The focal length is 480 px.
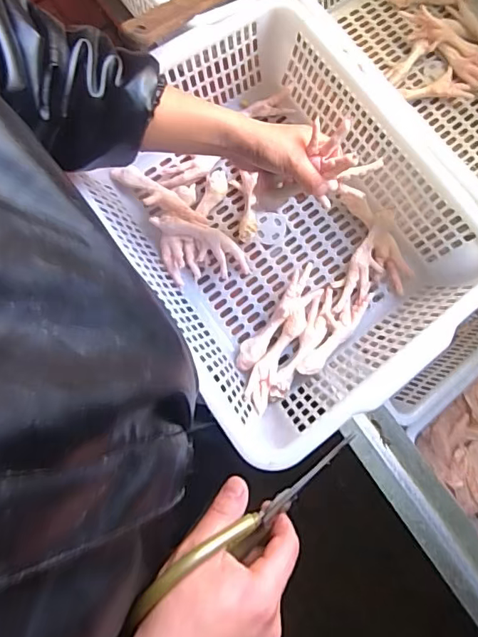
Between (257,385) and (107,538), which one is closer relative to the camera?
(107,538)

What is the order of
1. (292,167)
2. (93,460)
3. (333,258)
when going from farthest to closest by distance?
(333,258) → (292,167) → (93,460)

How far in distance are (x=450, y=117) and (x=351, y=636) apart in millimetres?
1379

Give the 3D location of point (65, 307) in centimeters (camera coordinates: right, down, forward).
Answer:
(-9.1, -1.2, 27.1)

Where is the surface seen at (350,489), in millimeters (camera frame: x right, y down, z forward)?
(354, 473, 1587)

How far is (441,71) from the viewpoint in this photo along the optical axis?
713mm

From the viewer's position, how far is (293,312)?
26.75 inches

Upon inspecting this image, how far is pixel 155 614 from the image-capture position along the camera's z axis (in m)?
0.375

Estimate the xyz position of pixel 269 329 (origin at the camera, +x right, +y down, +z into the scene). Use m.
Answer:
(0.048, 0.001, 0.690)

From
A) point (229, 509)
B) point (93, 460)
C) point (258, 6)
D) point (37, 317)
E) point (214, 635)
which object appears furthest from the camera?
point (258, 6)

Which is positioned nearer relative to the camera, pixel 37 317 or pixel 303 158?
pixel 37 317

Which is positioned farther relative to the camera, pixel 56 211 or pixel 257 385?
pixel 257 385

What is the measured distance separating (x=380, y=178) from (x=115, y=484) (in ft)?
1.763

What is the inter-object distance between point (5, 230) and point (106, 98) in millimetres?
250

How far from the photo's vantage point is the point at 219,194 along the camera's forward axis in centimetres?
69.4

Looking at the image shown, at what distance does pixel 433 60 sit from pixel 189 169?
468 mm

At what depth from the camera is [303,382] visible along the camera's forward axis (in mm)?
683

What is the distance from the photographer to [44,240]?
0.869 feet

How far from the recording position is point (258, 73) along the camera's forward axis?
0.688 metres

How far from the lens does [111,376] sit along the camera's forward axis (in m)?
0.279

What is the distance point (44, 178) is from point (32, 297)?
6.9cm

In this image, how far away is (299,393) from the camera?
0.675m

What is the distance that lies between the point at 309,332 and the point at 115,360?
43.5 centimetres
